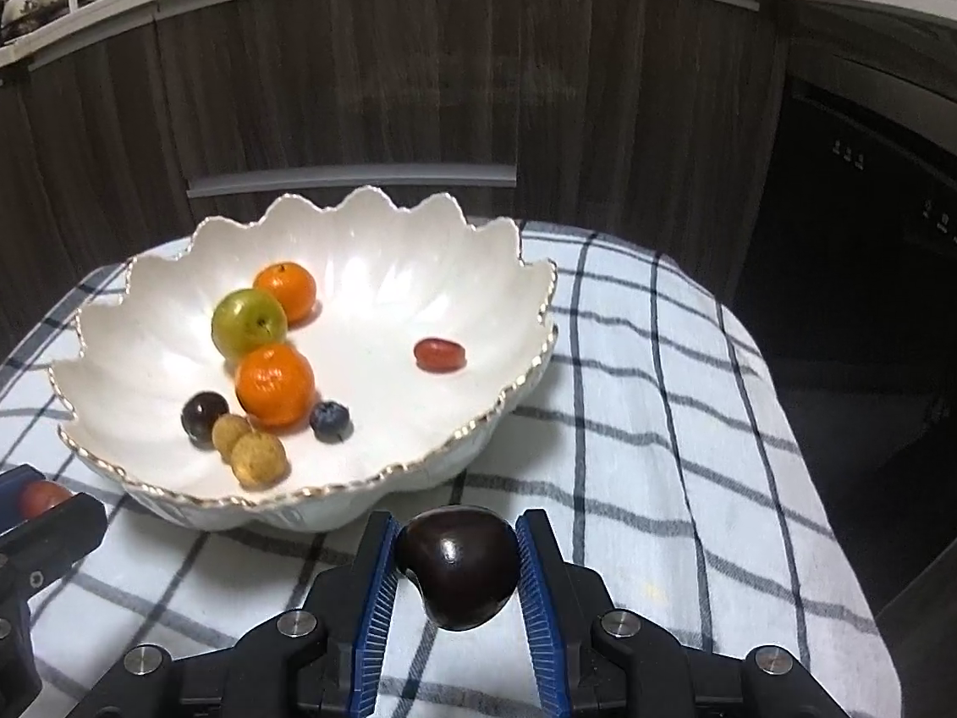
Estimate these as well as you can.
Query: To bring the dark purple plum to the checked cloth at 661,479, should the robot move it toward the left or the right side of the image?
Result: right
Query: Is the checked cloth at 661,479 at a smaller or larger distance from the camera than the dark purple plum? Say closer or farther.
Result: farther
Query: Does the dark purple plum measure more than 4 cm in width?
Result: no
